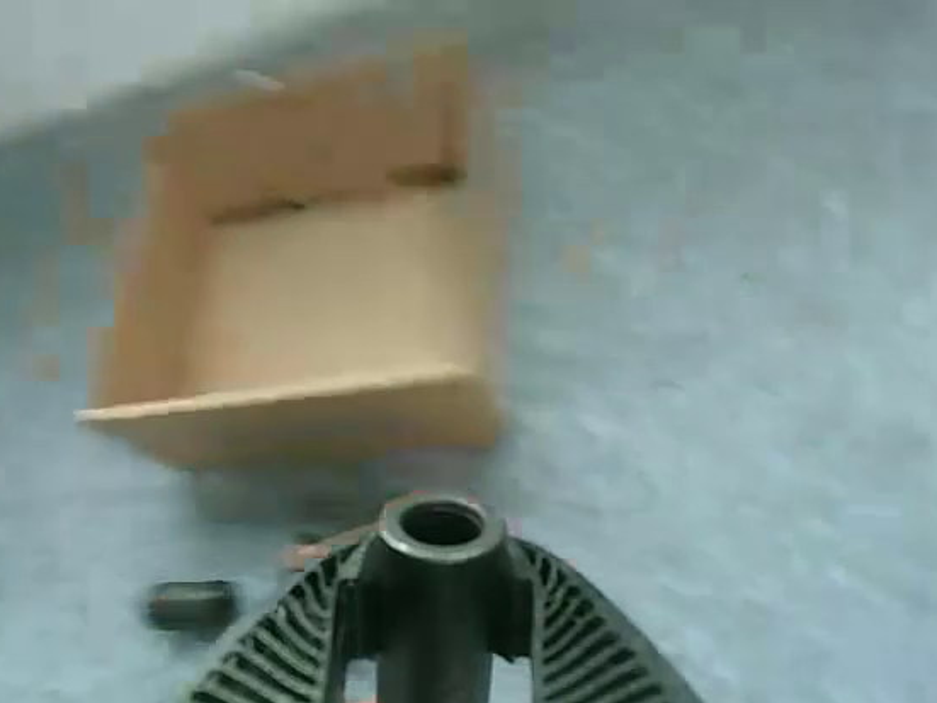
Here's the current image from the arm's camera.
Wider than 0.24 meters? I mean the box seen at (306, 281).
No.

Compute the depth of the box seen at (306, 281) in camera coordinates. Give it in metres. Tell me briefly.
About 0.345 meters.

